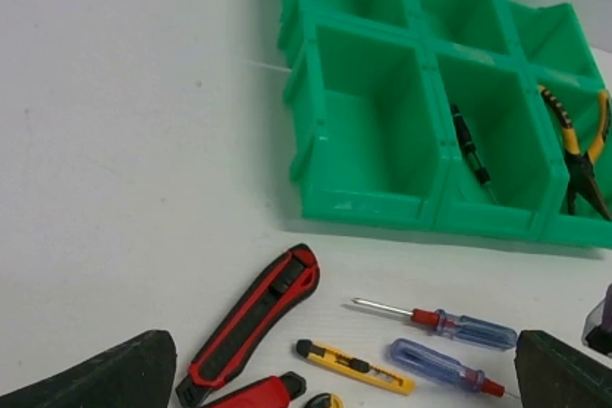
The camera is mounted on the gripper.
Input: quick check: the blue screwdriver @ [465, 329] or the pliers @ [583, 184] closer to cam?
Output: The blue screwdriver is nearer the lens.
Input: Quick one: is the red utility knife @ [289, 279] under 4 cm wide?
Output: yes
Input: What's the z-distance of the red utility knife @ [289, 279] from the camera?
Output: 0.441 m or so.
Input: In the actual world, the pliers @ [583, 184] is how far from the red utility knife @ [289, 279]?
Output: They're about 0.342 m apart.
